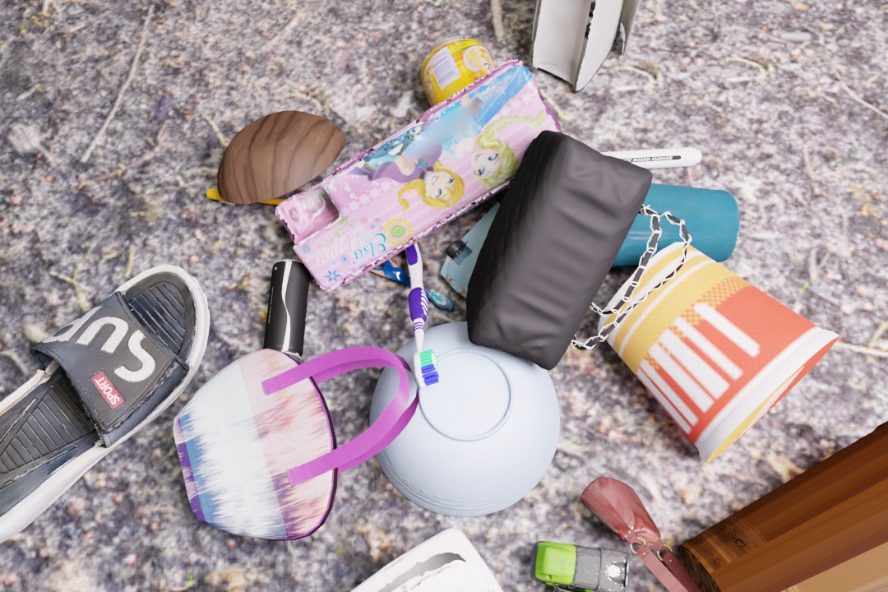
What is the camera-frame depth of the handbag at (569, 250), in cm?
54.4
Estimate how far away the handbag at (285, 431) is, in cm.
53.2
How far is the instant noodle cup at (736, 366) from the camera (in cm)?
55.2
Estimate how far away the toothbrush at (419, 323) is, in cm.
57.7
